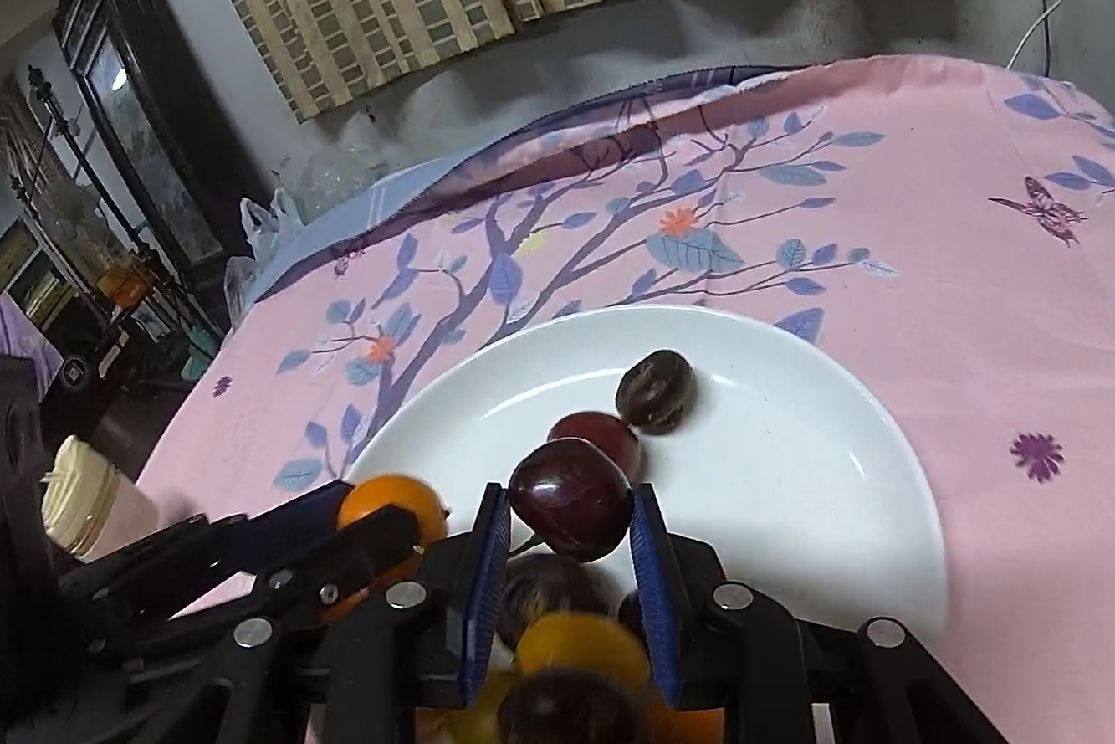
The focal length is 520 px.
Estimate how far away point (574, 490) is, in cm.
10.8
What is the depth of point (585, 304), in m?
0.312
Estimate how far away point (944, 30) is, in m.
0.563
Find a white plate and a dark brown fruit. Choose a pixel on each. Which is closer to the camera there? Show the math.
White plate: pixel (787, 465), depth: about 19.0 cm
Dark brown fruit: pixel (652, 397), depth: about 21.3 cm
Depths: 19.0 < 21.3
Closer to the camera: white plate
